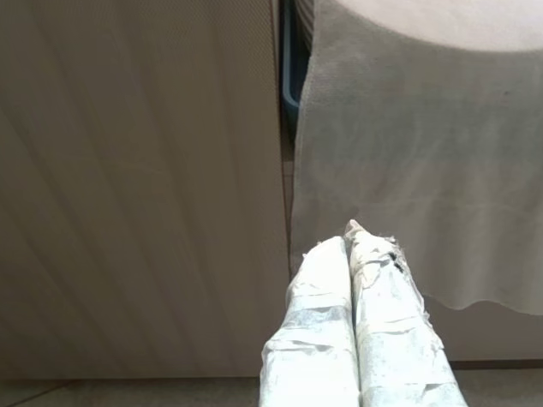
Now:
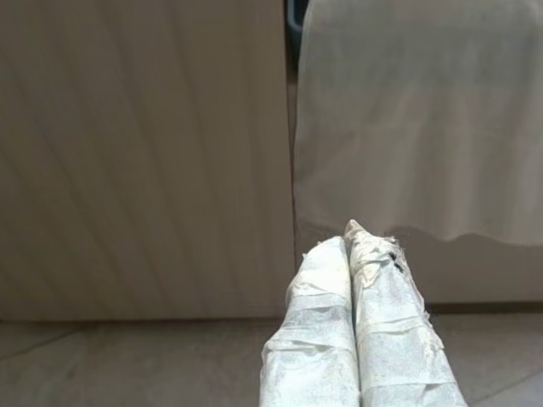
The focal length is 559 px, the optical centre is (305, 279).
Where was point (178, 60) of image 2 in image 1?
[157, 142]
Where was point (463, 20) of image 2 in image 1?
[483, 96]
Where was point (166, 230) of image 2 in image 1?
[152, 301]
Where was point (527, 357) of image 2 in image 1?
out of view
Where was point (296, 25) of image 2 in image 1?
[293, 100]
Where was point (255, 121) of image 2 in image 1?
[246, 200]
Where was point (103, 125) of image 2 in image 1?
[76, 204]
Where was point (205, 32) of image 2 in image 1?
[187, 115]
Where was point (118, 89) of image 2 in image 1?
[91, 170]
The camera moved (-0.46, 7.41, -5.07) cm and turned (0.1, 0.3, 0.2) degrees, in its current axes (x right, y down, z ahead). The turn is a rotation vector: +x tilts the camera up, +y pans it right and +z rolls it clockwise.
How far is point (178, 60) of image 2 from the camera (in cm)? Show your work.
Match in image 1: (157, 142)
Lens distortion: small
Corrected for the turn = (157, 142) rotated by (-0.1, -0.3, -0.2) degrees = (153, 143)
Shift in y = 143 - 60 = 83 px
Pixels from centre = 143 - 279 = -136 px
Depth = (focal length × move down - pixels from centre × move ahead) / shift = (559 × 7.41 - (-136) × (-5.07)) / 83 = (4142.19 - 689.52) / 83 = 3452.67 / 83 = 41.6 cm
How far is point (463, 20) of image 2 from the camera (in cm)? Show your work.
Match in image 1: (483, 96)
Lens distortion: small
Corrected for the turn = (483, 96) rotated by (-0.1, -0.3, -0.2) degrees = (479, 97)
Shift in y = 97 - 20 = 77 px
Pixels from centre = 97 - 279 = -182 px
Depth = (focal length × move down - pixels from centre × move ahead) / shift = (559 × 7.41 - (-182) × (-5.07)) / 77 = (4142.19 - 922.74) / 77 = 3219.45 / 77 = 41.8 cm
